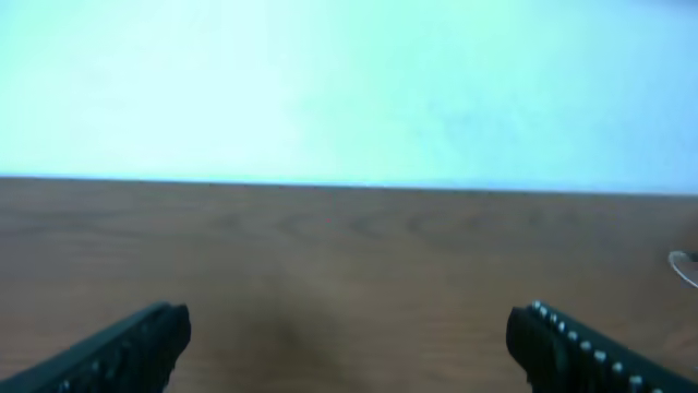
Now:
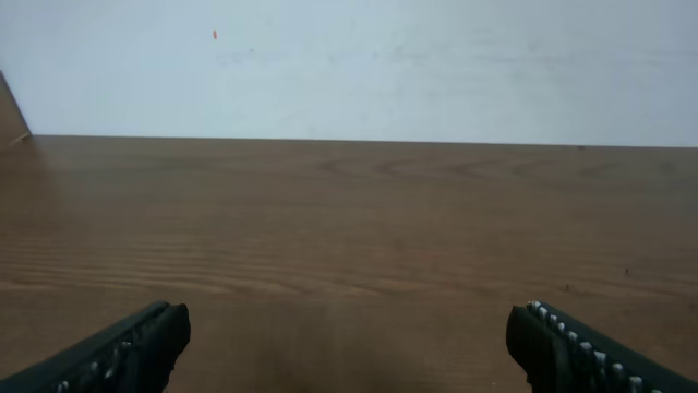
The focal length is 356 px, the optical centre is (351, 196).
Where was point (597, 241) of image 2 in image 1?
[459, 306]
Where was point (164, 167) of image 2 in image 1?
[35, 220]
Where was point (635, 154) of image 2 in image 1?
[511, 193]
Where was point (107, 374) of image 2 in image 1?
on the gripper
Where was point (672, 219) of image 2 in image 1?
[522, 276]
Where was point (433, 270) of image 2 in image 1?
[314, 353]
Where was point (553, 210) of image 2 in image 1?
[431, 269]
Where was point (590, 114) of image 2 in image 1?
[478, 157]
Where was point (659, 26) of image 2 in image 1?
[536, 90]
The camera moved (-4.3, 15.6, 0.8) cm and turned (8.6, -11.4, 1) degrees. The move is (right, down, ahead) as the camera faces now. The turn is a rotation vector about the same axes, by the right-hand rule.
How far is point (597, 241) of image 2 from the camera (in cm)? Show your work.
In image 1: (459, 306)
Lens distortion: small
Without the rotation = (459, 306) rotated by (-8.6, 11.4, -1) degrees = (556, 378)
Parallax in y = 378 - 241 = 137 px
Pixels from centre = 378 - 196 = 182 px
Depth = (focal length * move down - pixels from centre * move ahead) / parallax = (356 * 15.6 - 182 * 0.8) / 137 = (5553.6 - 145.6) / 137 = 5408 / 137 = 39.5 cm
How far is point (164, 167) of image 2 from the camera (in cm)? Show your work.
In image 1: (35, 220)
Lens distortion: small
Without the rotation = (35, 220) rotated by (-8.6, 11.4, -1) degrees = (140, 272)
Parallax in y = 272 - 167 = 105 px
Pixels from centre = 272 - 196 = 76 px
Depth = (focal length * move down - pixels from centre * move ahead) / parallax = (356 * 15.6 - 76 * 0.8) / 105 = (5553.6 - 60.8) / 105 = 5492.8 / 105 = 52.3 cm
